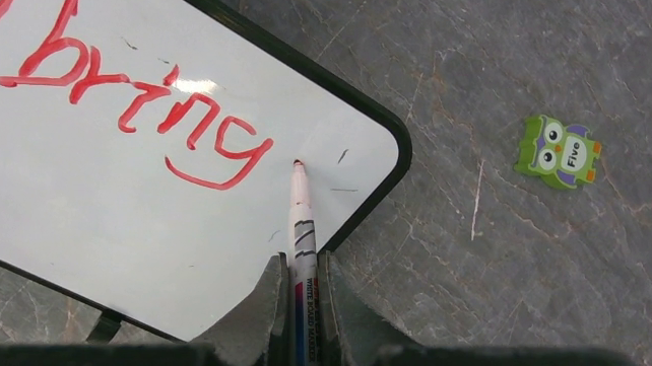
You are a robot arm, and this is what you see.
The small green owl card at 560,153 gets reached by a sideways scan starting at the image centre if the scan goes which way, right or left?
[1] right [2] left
1
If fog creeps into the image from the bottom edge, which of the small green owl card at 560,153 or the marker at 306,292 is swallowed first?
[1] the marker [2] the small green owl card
1
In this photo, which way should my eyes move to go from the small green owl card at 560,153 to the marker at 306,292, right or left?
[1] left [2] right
1
